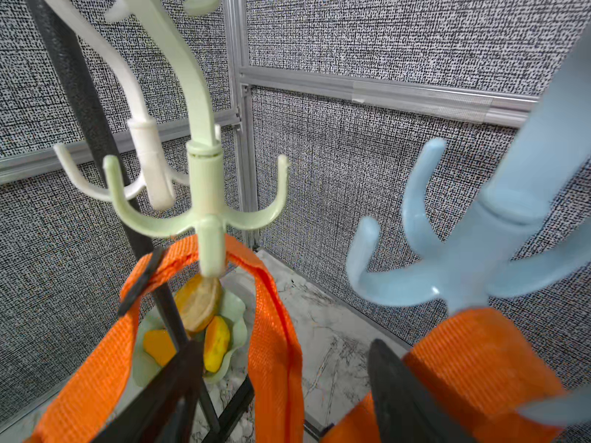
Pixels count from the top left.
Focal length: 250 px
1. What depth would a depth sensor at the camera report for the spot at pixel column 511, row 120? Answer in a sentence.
The spot at pixel column 511, row 120 sits 0.301 metres from the camera.
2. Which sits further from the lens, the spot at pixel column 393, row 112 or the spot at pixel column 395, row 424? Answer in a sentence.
From the camera's viewpoint, the farther of the spot at pixel column 395, row 424 and the spot at pixel column 393, row 112 is the spot at pixel column 393, row 112.
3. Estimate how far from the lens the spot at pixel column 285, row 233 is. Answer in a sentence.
The camera sees the spot at pixel column 285, row 233 at a depth of 0.721 metres.
